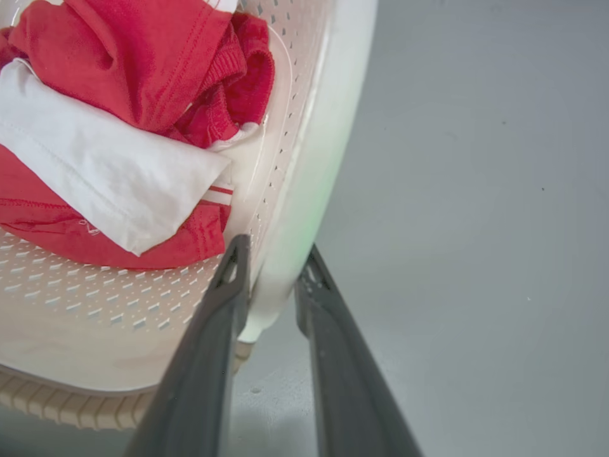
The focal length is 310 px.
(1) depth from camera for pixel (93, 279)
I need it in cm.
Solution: 18.4 centimeters.
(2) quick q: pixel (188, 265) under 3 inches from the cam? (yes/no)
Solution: No.
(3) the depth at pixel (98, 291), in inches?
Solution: 6.9 inches.
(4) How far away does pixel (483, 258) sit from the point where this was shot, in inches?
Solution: 11.2 inches.
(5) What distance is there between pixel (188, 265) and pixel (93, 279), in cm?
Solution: 6.0 centimeters.
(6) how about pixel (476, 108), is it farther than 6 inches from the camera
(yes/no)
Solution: Yes.
